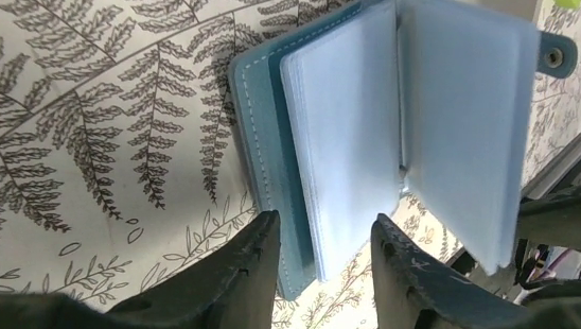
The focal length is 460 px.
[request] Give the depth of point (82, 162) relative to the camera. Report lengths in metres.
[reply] 0.114 m.
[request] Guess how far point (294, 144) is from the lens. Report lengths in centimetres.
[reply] 14.9 cm.
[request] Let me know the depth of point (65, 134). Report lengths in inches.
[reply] 4.3 in.
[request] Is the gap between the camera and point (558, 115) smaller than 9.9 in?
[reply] No.
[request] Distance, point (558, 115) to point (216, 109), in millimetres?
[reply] 368 mm.
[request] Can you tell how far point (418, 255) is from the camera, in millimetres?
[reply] 102 mm.
